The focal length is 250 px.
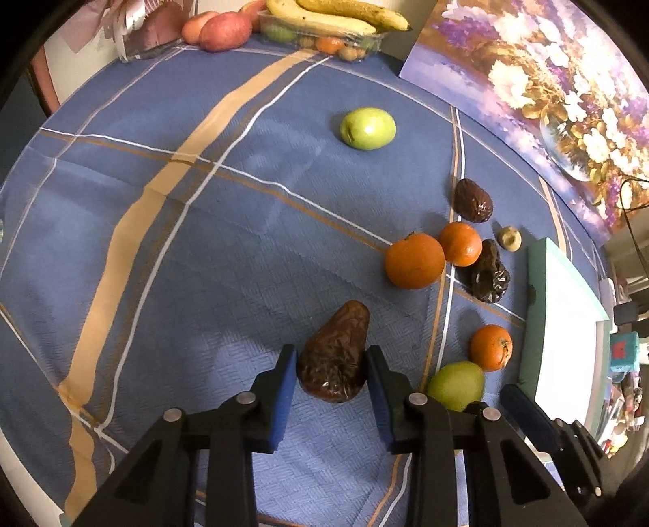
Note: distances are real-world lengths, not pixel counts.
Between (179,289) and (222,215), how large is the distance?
0.06 metres

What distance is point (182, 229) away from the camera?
140mm

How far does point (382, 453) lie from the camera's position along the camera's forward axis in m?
0.13

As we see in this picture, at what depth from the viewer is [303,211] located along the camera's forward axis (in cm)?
16.2

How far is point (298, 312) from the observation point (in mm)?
145

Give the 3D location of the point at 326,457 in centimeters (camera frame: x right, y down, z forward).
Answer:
(-0.1, 10.4, 12.4)

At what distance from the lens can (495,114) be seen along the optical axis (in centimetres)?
24.8

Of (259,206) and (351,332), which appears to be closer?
(351,332)

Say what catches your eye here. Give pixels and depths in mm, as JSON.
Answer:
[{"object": "blue checked tablecloth", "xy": [203, 243], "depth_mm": 141}, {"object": "brown wrinkled pear-shaped fruit", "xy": [335, 353], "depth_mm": 113}]

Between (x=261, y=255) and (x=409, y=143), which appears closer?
(x=261, y=255)

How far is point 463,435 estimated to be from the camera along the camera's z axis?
61 mm

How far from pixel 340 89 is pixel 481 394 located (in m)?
0.31

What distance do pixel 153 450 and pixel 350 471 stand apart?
0.400ft

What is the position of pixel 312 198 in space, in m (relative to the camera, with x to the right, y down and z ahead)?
(-0.011, -0.060, 0.166)

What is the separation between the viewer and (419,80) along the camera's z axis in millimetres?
253

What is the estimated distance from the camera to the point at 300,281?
150mm

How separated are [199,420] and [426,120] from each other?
32.8 centimetres

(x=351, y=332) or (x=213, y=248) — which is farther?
(x=213, y=248)
